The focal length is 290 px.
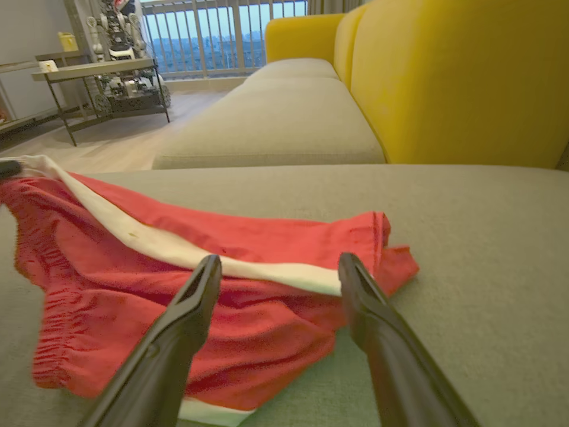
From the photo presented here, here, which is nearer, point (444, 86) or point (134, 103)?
point (444, 86)

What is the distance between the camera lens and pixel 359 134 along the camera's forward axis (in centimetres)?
72.5

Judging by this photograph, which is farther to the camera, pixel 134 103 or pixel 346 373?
pixel 134 103

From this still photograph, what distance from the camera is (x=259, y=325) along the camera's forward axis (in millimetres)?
175

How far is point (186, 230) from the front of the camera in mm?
225

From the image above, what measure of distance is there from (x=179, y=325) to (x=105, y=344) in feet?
0.43

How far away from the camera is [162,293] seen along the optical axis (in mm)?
185

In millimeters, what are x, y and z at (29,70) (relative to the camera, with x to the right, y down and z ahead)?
(-1929, -1081, 2096)

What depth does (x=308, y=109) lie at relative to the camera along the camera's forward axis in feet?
2.89

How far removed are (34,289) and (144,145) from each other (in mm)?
1805

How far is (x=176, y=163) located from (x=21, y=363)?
1.808 ft

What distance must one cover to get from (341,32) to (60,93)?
7.614 feet

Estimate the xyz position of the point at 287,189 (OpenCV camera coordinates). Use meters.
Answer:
(0.004, -0.031, 0.386)

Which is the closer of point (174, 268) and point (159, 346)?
point (159, 346)

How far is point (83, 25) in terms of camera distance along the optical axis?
278.4 centimetres

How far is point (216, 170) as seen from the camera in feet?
1.50

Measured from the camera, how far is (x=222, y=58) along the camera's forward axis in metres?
3.58
